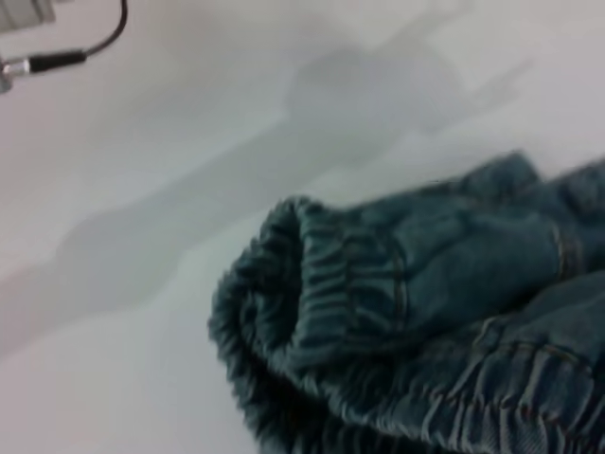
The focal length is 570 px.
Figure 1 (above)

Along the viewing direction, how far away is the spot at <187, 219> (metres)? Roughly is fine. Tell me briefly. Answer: Approximately 0.38 m.
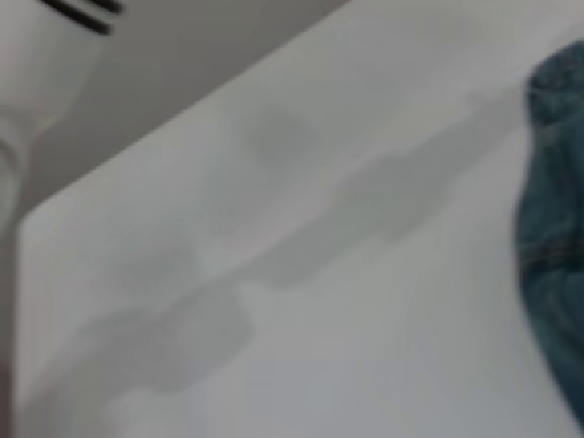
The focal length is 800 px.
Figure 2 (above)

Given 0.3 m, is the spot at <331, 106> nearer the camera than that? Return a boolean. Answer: False
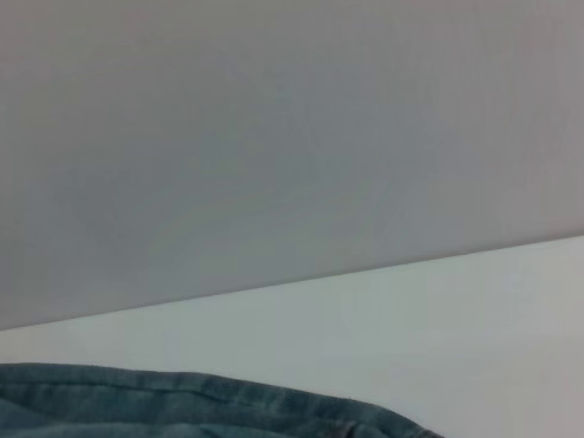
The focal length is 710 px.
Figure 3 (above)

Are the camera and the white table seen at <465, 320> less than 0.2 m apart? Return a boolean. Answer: False
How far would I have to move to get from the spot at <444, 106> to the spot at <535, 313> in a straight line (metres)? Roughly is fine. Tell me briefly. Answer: Around 0.10 m.
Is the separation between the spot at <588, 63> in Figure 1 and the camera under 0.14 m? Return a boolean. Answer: False
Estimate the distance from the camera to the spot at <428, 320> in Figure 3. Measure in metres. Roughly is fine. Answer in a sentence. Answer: The spot at <428, 320> in Figure 3 sits about 0.35 m away.
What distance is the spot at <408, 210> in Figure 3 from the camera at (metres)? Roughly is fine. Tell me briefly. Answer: Somewhere near 0.38 m.
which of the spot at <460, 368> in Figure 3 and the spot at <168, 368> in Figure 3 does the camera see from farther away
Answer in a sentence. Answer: The spot at <168, 368> in Figure 3 sits farther back.
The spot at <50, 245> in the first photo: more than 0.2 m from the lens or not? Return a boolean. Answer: True
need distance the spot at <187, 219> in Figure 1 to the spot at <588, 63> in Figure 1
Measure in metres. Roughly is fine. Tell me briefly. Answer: approx 0.26 m
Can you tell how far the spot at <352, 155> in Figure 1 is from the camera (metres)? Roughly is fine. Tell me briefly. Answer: Close to 0.36 m.
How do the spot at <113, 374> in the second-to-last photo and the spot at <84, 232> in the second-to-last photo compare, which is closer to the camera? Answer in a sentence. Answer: Pretty sure it's the spot at <113, 374> in the second-to-last photo.
